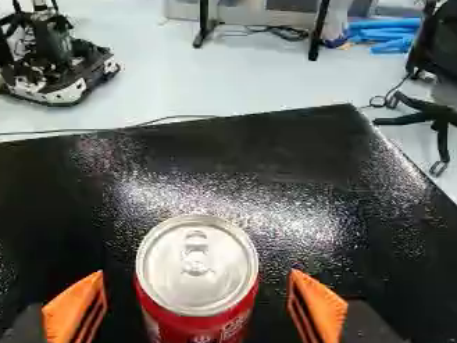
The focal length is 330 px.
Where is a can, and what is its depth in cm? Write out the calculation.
Position in the image: (197, 260)
Edges: (140, 303), (253, 303)
Apparent span = 253 − 140 = 113 px
Physical span ≈ 4.8 cm
Distance from the camera = focal length × physical span / apparent span = 330 × 4.8 / 113 = 14.0 cm
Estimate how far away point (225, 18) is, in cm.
273.4
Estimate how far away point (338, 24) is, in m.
2.483
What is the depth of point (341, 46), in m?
2.582
